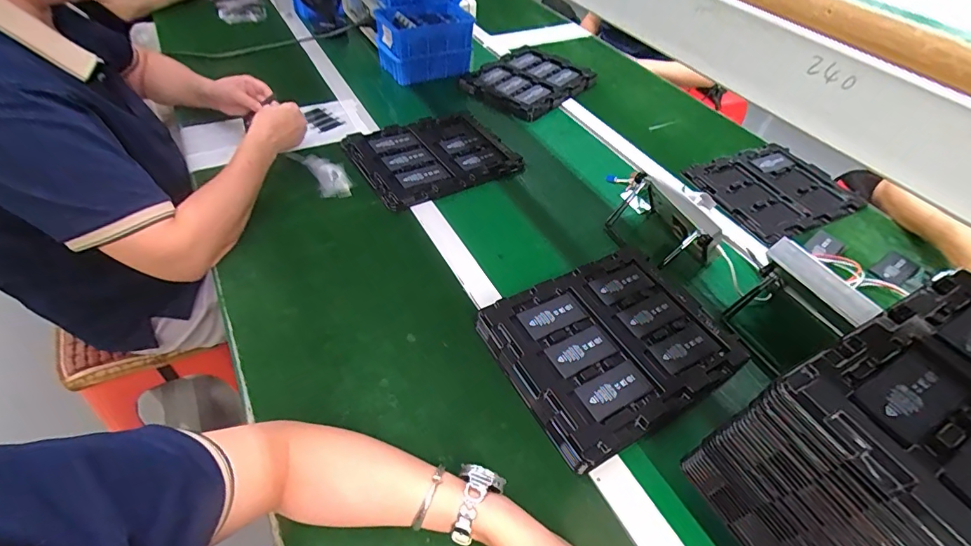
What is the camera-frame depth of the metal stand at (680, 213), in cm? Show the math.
Opposite edges: (608, 180), (721, 241)
True size parallel to the image plane ~ 20.3 cm
Size in pixels = sqrt((721 - 608)**2 + (241 - 180)**2) = 128 px
Focal length ~ 450 px
Depth = focal length * true size / size in pixels = 450 * 20.3 / 128 = 71.4 cm
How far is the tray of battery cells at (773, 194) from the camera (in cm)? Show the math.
Opposite edges: (682, 172), (865, 205)
True size parallel to the image plane ~ 35.4 cm
Size in pixels = sqrt((865 - 682)**2 + (205 - 172)**2) = 186 px
Depth = focal length * true size / size in pixels = 450 * 35.4 / 186 = 85.6 cm
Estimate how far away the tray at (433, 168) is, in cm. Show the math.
Opposite edges: (341, 142), (524, 165)
True size parallel to the image plane ~ 33.9 cm
Size in pixels = sqrt((524 - 341)**2 + (165 - 142)**2) = 184 px
Depth = focal length * true size / size in pixels = 450 * 33.9 / 184 = 82.9 cm
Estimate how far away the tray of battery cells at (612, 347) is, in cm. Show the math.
Opposite edges: (524, 403), (688, 293)
True size parallel to the image plane ~ 24.8 cm
Size in pixels = sqrt((688 - 524)**2 + (403 - 293)**2) = 197 px
Depth = focal length * true size / size in pixels = 450 * 24.8 / 197 = 56.6 cm
